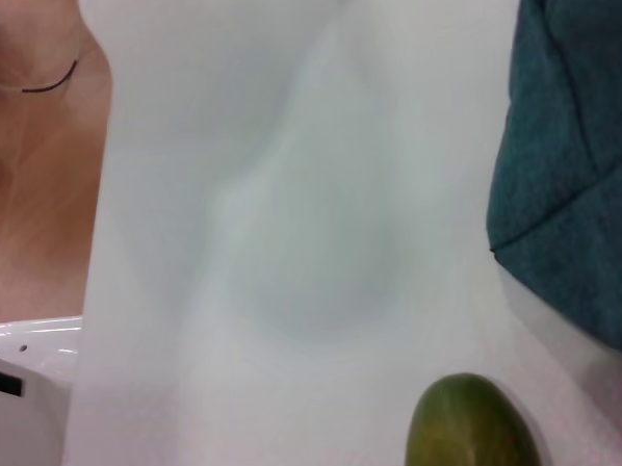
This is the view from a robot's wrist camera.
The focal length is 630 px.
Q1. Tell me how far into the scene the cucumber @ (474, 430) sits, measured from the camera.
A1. 19.5 centimeters from the camera.

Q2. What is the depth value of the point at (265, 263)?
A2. Close to 24.5 centimeters.

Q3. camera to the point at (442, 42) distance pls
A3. Roughly 27.5 centimeters from the viewpoint.

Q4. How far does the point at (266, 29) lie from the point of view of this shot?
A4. 28.9 centimeters, roughly.

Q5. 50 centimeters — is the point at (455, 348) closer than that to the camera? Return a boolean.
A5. true

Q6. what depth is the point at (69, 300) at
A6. Roughly 109.0 centimeters.

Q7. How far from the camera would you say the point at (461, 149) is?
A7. 25.4 centimeters.

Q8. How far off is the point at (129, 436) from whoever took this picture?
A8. About 22.6 centimeters.

